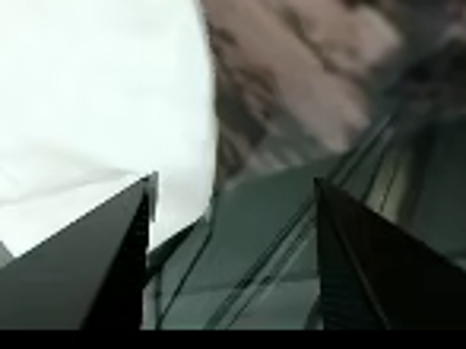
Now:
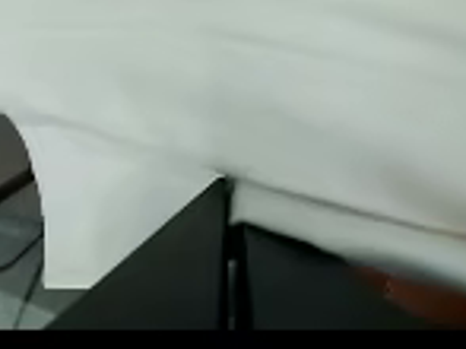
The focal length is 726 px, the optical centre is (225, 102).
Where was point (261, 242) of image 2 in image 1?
on the gripper
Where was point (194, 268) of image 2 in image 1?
on the gripper
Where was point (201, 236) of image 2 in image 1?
on the gripper
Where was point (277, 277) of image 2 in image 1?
on the gripper
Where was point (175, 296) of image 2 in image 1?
on the gripper
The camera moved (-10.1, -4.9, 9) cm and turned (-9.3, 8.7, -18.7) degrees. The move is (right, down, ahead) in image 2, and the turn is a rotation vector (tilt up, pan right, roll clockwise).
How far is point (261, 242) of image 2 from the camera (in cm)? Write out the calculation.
In image 1: it moves with the camera, so can't triangulate
Depth by eye ≈ 15.6 cm
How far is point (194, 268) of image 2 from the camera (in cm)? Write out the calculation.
In image 1: it moves with the camera, so can't triangulate
Depth by eye ≈ 14.4 cm
